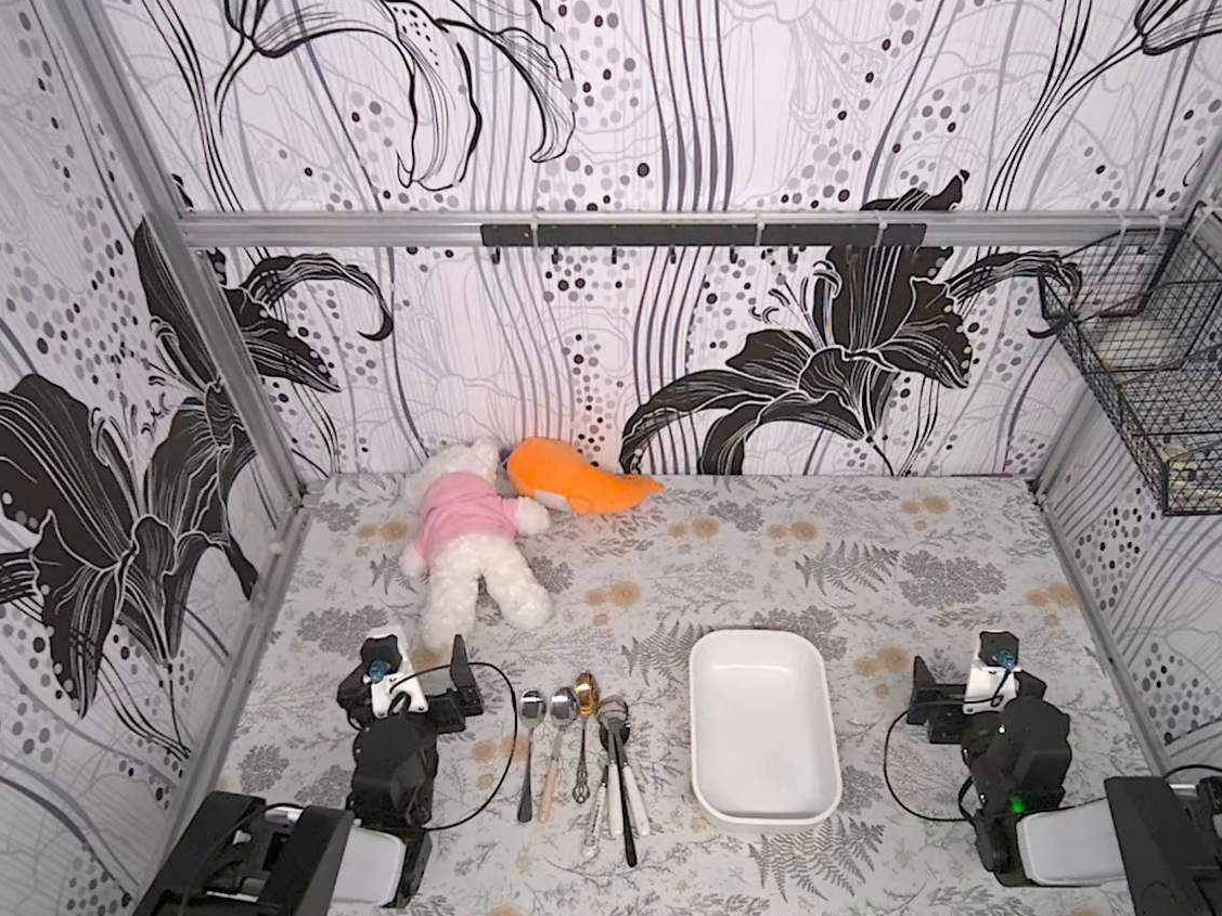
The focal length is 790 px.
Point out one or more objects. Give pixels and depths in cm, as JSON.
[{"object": "white rectangular storage box", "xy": [762, 747], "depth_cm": 94.4}, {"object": "black spoon", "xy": [621, 812], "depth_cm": 90.0}, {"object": "wooden handled silver spoon", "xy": [564, 704], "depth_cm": 97.4}, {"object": "long silver spoon", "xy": [535, 705], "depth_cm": 97.8}, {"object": "iridescent gold spoon", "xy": [586, 693], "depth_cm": 98.9}, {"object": "orange plush toy", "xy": [549, 468], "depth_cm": 116.9}]
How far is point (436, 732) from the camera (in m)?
0.808
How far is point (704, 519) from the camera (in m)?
1.196
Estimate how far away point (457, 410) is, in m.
1.172
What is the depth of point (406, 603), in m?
1.100
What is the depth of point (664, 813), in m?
0.905
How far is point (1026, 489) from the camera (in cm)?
124.5
